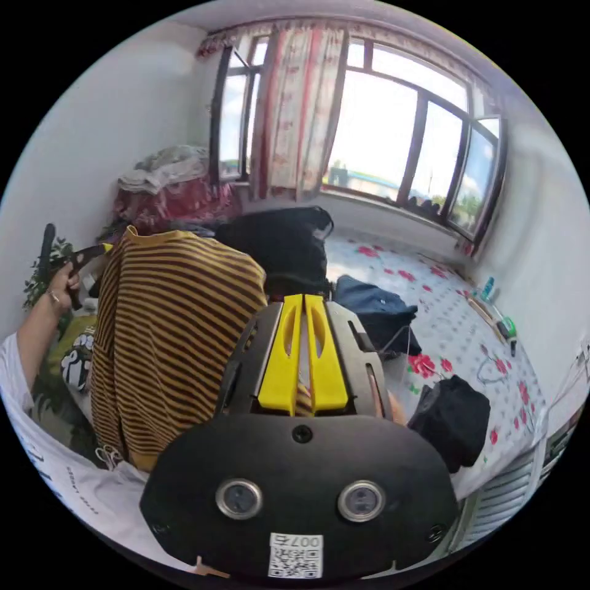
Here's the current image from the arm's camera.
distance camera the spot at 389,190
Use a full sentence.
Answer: The depth of the spot at 389,190 is 146.5 centimeters.
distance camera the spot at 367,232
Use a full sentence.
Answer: The depth of the spot at 367,232 is 158.6 centimeters.
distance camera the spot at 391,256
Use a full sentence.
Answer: The depth of the spot at 391,256 is 137.5 centimeters.
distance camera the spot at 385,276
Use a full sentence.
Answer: The depth of the spot at 385,276 is 114.0 centimeters.
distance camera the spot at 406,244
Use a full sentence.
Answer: The depth of the spot at 406,244 is 156.6 centimeters.
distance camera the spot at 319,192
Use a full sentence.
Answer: The depth of the spot at 319,192 is 144.0 centimeters.
